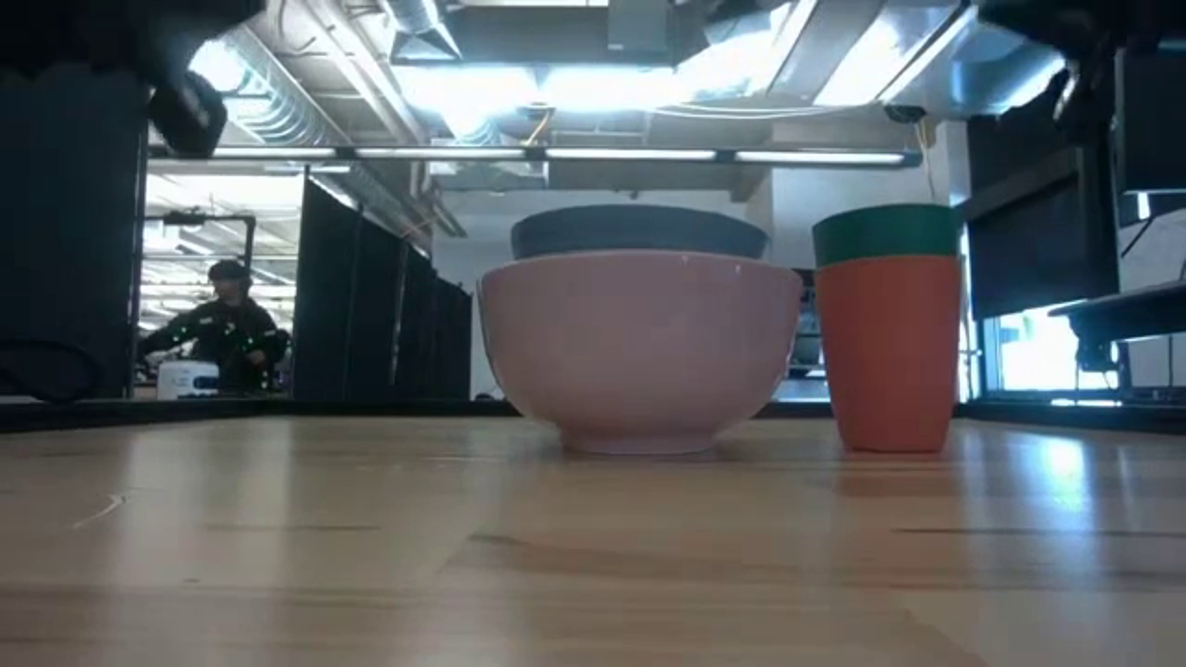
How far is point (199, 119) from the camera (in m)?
0.424
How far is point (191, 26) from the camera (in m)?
0.356
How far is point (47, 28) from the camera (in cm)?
34.1
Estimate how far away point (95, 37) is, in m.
0.360
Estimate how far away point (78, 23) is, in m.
0.343
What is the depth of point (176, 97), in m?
0.408
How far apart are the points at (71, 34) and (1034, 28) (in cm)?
60.5
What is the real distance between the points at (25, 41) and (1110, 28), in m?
0.682
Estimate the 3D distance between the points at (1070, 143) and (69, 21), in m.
0.661
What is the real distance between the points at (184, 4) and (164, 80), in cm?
5.1
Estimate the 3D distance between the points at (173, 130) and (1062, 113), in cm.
64.6
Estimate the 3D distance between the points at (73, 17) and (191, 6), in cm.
6.3
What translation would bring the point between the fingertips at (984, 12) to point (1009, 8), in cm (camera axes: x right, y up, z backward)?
0.8, -0.5, 1.4
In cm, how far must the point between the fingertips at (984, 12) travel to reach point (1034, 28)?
3.4
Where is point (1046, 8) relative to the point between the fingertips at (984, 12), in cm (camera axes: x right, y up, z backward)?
2.5, -1.0, 2.4
